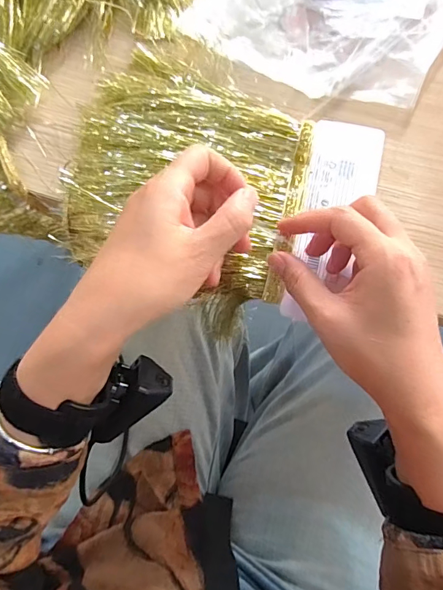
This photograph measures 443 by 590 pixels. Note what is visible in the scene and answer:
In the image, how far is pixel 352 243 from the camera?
10.18 inches

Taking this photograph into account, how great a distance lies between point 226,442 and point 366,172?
38.8cm

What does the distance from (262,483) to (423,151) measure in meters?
0.370

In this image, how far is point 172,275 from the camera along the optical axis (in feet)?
0.780

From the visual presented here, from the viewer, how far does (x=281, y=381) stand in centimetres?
57.5

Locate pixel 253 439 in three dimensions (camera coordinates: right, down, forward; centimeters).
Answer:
(3.9, 17.4, 52.9)

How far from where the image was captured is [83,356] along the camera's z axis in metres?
0.234

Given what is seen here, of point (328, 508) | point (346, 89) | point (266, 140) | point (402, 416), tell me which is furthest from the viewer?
point (328, 508)

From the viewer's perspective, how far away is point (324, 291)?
27.0cm

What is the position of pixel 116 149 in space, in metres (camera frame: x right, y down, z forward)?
(-0.081, -0.112, 0.322)

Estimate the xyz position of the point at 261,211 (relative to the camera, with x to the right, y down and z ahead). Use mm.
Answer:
(29, -62, 312)

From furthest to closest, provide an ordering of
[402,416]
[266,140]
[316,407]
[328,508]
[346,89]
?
[316,407] → [328,508] → [346,89] → [266,140] → [402,416]

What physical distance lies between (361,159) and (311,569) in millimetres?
390

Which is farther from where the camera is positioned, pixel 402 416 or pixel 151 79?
pixel 151 79

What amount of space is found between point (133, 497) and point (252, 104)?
398mm

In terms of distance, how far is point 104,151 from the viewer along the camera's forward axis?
32.2cm

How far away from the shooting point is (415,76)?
0.358m

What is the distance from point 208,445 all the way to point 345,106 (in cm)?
39.0

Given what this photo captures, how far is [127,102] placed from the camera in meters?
0.330

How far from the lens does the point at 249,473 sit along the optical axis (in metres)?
0.493

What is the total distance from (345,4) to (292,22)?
5.3 centimetres

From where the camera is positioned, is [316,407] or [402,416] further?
[316,407]

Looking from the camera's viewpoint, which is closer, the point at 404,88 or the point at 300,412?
the point at 404,88
